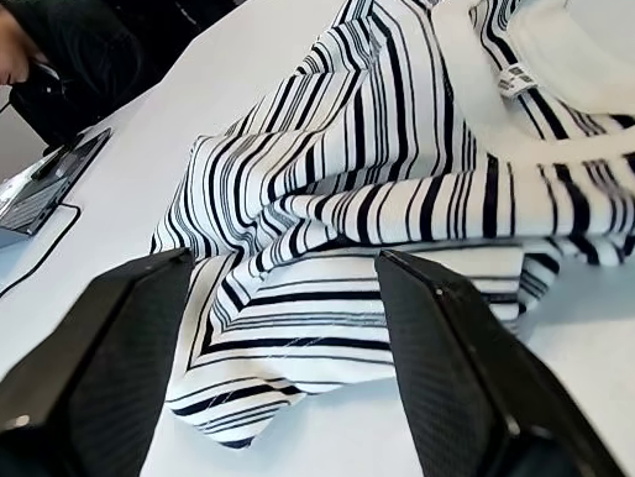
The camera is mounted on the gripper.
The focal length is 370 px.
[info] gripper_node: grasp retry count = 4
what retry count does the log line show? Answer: 4 retries
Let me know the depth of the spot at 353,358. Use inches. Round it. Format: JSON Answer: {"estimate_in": 6}
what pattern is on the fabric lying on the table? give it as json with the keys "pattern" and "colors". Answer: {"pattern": "stripes", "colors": ["black", "white"]}
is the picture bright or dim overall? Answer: it's bright overall, with the pale tabletop well lit.
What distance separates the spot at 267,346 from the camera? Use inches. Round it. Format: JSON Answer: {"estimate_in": 6}
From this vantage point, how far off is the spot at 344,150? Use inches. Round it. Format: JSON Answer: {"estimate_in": 7}
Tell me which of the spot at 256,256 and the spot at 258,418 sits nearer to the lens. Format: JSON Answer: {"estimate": "spot at 258,418"}
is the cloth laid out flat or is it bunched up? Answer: it's bunched up into uneven folds rather than laid flat.
